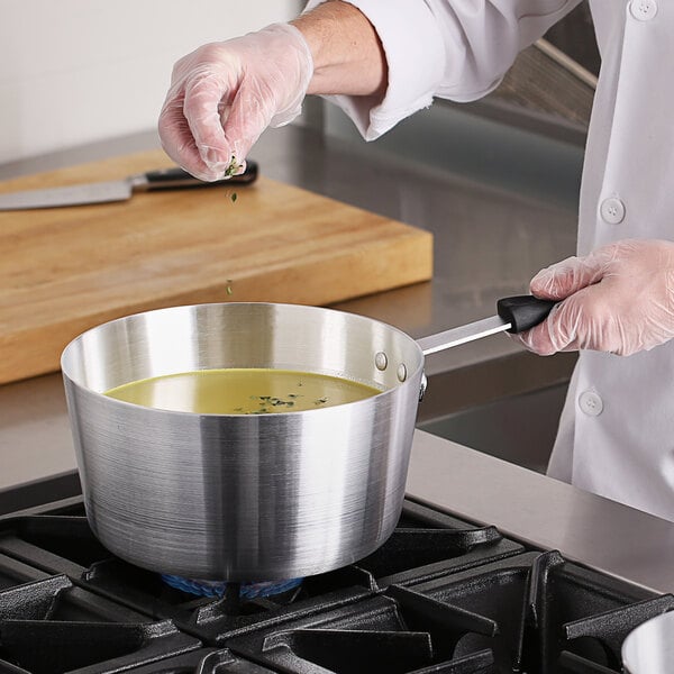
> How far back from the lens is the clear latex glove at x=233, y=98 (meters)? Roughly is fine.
approximately 1.5 m
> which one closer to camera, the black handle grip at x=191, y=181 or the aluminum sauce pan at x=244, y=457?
the aluminum sauce pan
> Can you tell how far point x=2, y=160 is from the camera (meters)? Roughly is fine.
approximately 2.4 m
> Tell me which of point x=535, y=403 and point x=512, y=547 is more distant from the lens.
point x=535, y=403
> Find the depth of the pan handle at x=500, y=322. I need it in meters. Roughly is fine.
approximately 1.4 m
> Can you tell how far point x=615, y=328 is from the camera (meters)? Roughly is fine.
approximately 1.4 m
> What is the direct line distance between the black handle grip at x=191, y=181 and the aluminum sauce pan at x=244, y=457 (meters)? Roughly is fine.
approximately 0.9 m
